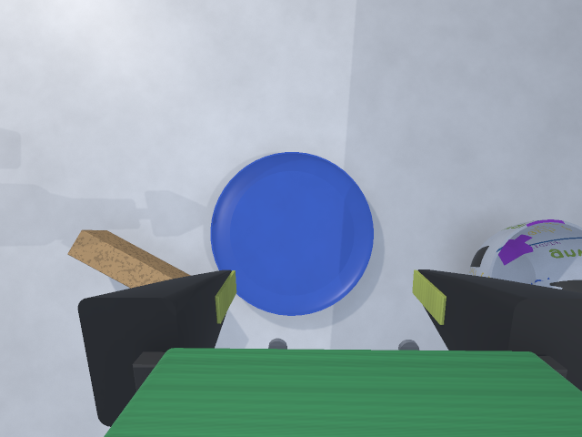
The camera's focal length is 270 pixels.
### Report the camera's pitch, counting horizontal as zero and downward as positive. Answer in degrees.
86°.

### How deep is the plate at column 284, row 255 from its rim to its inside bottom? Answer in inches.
0.4 inches.

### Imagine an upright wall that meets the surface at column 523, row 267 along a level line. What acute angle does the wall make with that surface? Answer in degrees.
90°.

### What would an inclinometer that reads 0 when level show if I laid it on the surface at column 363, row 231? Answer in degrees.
27°.

